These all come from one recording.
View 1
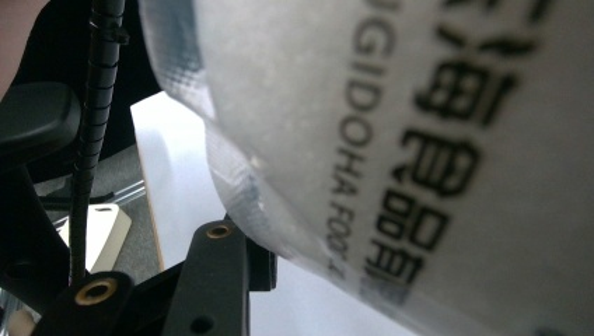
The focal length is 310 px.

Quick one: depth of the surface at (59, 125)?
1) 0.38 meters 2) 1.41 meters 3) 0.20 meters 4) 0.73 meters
3
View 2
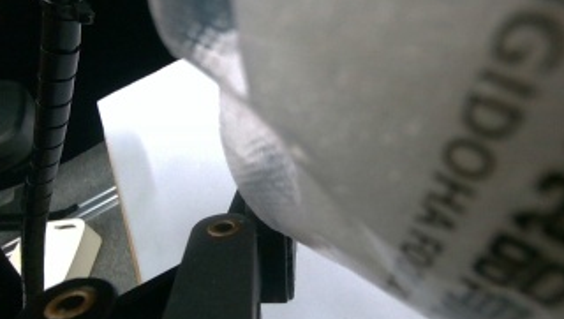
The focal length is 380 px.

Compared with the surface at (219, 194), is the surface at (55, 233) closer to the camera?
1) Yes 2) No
2
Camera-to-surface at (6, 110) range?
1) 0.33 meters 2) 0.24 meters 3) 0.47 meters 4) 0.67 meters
2
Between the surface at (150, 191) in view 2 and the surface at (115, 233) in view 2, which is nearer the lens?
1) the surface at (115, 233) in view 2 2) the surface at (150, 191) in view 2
2
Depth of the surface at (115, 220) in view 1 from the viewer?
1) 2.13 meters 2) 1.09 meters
2
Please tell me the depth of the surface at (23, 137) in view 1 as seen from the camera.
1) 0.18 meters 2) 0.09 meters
1
